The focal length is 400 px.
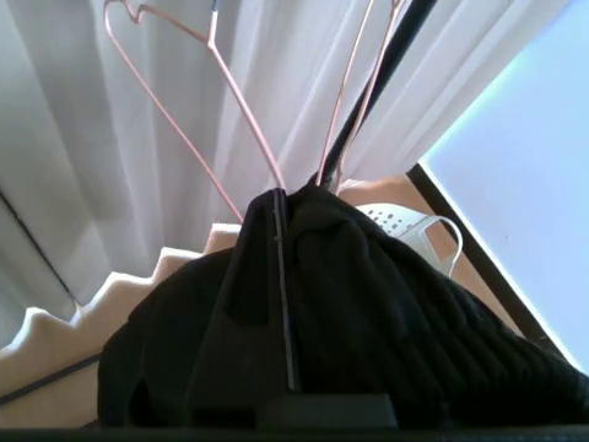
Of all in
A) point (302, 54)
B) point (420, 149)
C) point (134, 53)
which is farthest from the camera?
point (420, 149)

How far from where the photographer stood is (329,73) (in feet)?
2.839

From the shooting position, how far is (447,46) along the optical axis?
3.416 feet

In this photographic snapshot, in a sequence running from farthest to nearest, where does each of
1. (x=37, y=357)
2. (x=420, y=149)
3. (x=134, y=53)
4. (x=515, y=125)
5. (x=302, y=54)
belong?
(x=420, y=149), (x=515, y=125), (x=37, y=357), (x=302, y=54), (x=134, y=53)

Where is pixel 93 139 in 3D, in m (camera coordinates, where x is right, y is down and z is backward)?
(-0.343, -0.140, -0.665)

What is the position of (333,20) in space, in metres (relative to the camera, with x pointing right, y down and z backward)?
(0.068, -0.361, -0.729)

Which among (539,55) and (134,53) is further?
(539,55)

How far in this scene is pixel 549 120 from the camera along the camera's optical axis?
4.162 feet

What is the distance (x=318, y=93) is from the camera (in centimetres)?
91.2

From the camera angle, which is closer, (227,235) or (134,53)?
(134,53)

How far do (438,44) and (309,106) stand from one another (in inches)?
14.54

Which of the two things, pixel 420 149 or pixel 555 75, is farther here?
pixel 420 149

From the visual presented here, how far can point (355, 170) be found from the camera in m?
1.529

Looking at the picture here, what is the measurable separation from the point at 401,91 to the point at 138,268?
92.0cm

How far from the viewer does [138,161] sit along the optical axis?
2.622 ft

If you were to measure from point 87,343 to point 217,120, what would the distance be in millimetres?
800

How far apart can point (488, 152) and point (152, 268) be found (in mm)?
1212

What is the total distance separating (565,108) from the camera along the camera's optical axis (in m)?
1.221

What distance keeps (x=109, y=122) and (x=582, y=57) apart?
122.5cm

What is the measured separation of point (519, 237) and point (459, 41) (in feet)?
2.511

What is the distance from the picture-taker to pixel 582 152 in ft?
4.010

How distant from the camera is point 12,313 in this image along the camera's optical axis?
1.039m

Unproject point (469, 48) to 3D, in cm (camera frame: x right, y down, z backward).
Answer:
(46.2, -45.8, -110.3)
